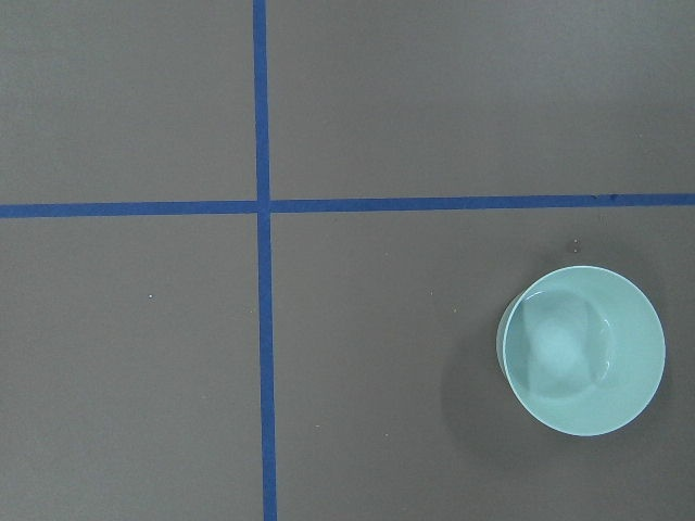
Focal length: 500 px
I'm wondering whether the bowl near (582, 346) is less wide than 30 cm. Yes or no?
Yes
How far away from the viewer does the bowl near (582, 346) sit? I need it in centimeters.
40.5 cm
